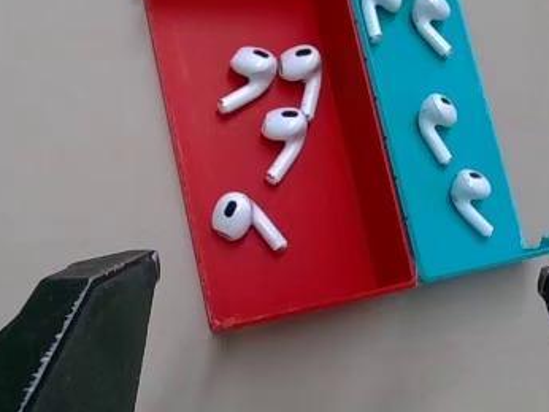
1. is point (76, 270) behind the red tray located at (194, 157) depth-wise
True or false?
False
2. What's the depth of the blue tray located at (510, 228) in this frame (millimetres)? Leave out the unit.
270
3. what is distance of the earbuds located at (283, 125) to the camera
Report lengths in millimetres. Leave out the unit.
244
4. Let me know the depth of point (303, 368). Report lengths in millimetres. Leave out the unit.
235
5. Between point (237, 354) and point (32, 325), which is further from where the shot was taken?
point (237, 354)
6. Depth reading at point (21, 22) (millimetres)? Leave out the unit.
243
